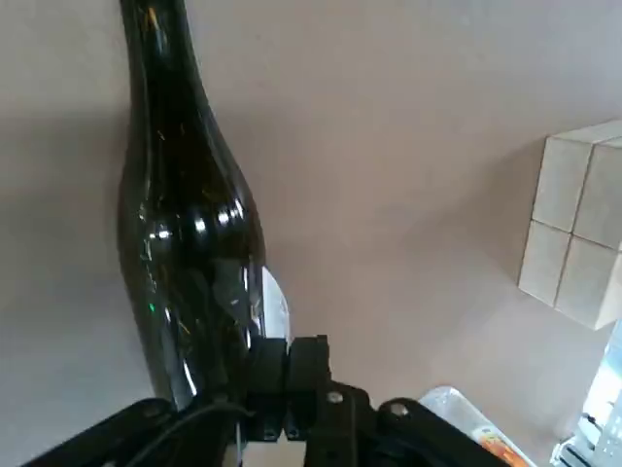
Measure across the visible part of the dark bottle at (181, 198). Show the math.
Real size ≈ 7.2 cm
Opposite edges: (119, 210), (247, 186)
Size in pixels = √((247 - 119)² + (210 - 186)²) = 130 px
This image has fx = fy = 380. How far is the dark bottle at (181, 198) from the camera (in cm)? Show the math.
Depth = focal length × real size / size in pixels = 380 × 7.2 / 130 = 21.0 cm
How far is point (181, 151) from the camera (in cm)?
20.0
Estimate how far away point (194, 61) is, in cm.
20.2
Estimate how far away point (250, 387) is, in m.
0.104
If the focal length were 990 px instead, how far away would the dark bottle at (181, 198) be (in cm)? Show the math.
Depth = focal length × real size / size in pixels = 990 × 7.2 / 130 = 54.8 cm
